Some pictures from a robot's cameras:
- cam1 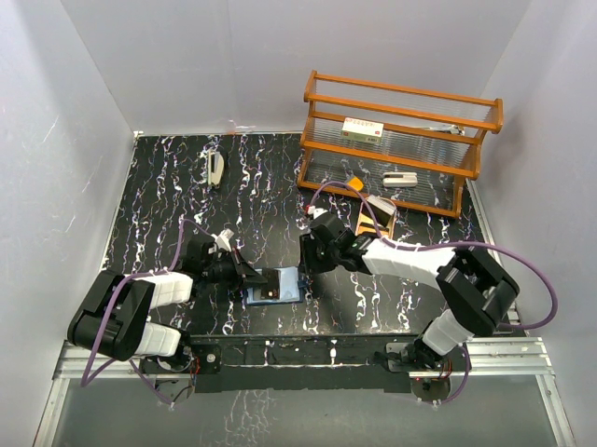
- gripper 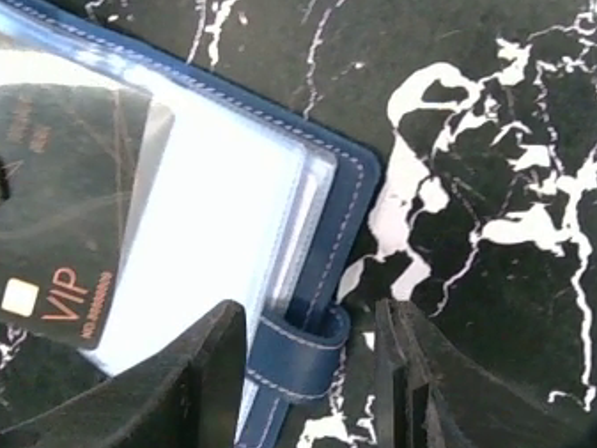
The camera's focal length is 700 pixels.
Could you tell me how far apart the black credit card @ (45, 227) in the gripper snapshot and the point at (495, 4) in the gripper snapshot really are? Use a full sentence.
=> Between the black credit card @ (45, 227) in the gripper snapshot and the point at (495, 4) in the gripper snapshot, the distance is 13.7 centimetres.
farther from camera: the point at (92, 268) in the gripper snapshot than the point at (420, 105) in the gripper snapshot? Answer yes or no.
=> yes
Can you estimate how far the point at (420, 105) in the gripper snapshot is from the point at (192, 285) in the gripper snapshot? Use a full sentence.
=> The vector from the point at (192, 285) in the gripper snapshot to the point at (420, 105) in the gripper snapshot has a length of 8.2 centimetres.
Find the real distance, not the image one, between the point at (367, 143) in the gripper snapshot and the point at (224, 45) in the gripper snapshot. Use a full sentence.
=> A straight line from the point at (367, 143) in the gripper snapshot to the point at (224, 45) in the gripper snapshot would be 4.6 centimetres long.
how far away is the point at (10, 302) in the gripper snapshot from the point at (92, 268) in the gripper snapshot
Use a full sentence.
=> Between the point at (92, 268) in the gripper snapshot and the point at (10, 302) in the gripper snapshot, the distance is 2.8 centimetres.
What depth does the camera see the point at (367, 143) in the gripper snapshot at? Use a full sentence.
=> The camera is separated from the point at (367, 143) in the gripper snapshot by 17.1 centimetres.
